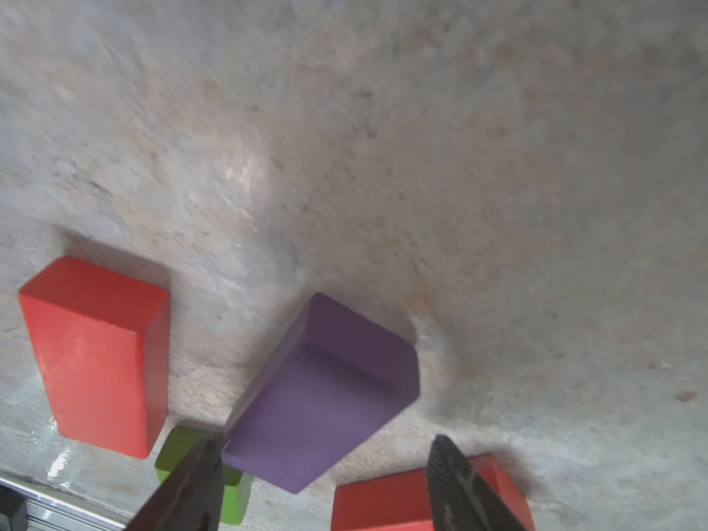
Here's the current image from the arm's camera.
Query: How far forward must the end effector still travel before its fingertips draw level with the placed green square at (184, 436)?
Result: 1.9 centimeters.
Query: Tell me how to nudge the arm so it's aiming right at the placed purple rectangle at (338, 379).
1: right by 0.3 centimeters / down by 2.9 centimeters
2: right by 0.3 centimeters / up by 2.9 centimeters
Result: 2
Query: How far do I need to slide sideways to line up with the placed green square at (184, 436)?
1: right by 5.0 centimeters
2: left by 5.0 centimeters
Result: 2
Query: What is the fingertip distance to the red block at (95, 315)?
1: 10.5 centimeters
2: 16.4 centimeters
3: 4.3 centimeters
4: 6.7 centimeters
Result: 4
